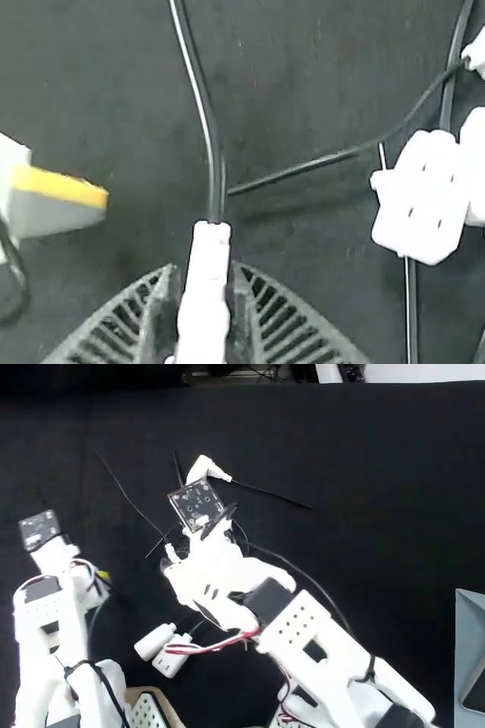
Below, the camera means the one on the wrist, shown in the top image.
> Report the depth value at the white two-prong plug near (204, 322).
4.6 in
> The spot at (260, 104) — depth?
10.7 in
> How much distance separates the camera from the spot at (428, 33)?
10.7 in
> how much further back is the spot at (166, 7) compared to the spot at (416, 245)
3.8 in
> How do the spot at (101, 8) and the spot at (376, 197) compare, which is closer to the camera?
the spot at (376, 197)
